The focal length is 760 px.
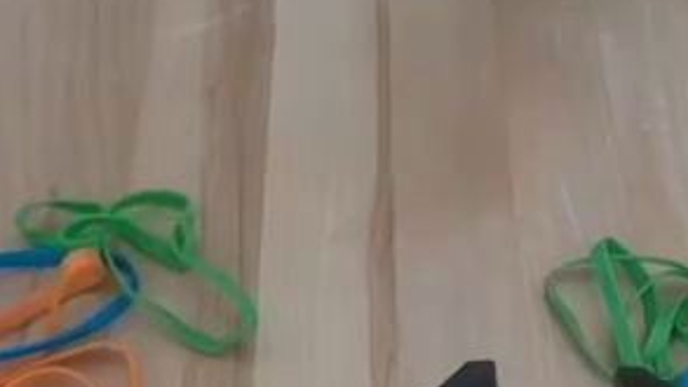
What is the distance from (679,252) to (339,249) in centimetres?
13.1

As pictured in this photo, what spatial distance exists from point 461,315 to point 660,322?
73 millimetres

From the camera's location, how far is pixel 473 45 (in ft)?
1.072

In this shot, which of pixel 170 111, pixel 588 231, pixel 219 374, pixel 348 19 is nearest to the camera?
pixel 219 374

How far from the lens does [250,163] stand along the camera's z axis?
295 mm

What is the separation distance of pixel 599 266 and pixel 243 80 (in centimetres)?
15.5

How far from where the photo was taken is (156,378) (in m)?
0.253

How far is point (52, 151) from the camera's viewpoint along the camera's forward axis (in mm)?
295

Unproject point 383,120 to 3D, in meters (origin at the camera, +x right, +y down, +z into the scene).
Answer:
(0.017, -0.028, 0.306)

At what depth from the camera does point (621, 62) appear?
325 mm

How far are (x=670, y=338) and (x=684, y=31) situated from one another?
0.507ft

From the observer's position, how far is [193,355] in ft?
0.843

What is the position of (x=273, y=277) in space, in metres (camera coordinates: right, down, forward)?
(-0.023, 0.030, 0.271)

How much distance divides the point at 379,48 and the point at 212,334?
0.137m

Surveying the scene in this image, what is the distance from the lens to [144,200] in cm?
28.2

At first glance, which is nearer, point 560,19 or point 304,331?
point 304,331

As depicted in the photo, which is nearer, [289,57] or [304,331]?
[304,331]

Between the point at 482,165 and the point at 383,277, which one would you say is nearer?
the point at 383,277

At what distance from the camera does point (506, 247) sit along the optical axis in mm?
278

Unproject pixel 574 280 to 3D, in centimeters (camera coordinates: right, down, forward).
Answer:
(8.5, 3.2, 27.2)

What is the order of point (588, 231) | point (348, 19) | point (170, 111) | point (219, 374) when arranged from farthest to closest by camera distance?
point (348, 19), point (170, 111), point (588, 231), point (219, 374)

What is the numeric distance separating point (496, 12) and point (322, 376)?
179mm

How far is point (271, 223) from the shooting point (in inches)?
11.10
